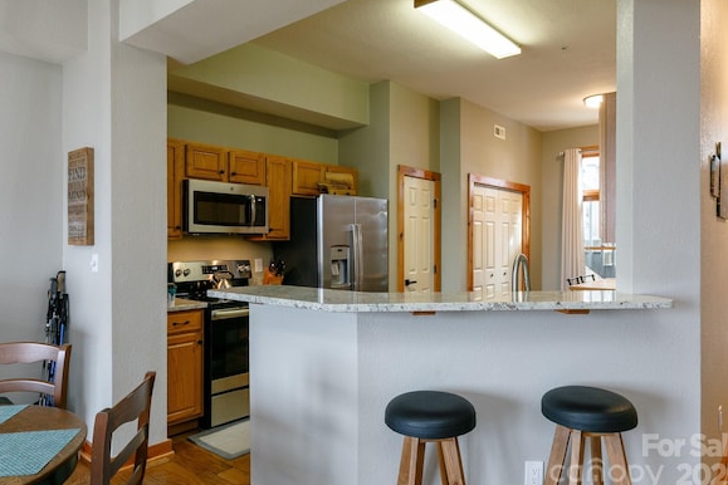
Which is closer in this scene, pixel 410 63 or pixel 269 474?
pixel 269 474

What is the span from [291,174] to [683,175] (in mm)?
2997

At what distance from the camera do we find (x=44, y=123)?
301cm

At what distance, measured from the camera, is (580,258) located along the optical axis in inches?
244

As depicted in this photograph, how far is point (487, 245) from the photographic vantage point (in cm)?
564

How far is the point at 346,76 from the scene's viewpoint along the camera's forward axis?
4.48 meters

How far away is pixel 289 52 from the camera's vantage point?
3.93m

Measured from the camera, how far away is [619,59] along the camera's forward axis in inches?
81.6

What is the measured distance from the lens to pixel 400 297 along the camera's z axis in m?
1.97

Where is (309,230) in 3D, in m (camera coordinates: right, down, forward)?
(-0.45, -0.10, 4.02)

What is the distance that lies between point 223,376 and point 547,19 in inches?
134

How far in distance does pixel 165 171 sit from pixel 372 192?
2.22 metres

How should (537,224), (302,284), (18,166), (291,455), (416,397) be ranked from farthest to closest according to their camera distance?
(537,224)
(302,284)
(18,166)
(291,455)
(416,397)

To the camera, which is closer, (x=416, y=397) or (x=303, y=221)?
(x=416, y=397)

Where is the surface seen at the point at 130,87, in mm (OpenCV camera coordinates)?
(-1337, -888, 2747)

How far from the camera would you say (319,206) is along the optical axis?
394cm

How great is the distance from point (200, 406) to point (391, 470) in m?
1.83

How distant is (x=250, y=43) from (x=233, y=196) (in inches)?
47.9

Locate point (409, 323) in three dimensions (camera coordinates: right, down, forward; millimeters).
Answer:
(187, 334, 1970)

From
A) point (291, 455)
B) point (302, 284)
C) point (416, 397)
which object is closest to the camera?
point (416, 397)

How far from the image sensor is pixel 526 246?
21.1 ft

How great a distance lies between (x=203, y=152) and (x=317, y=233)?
1.08 metres
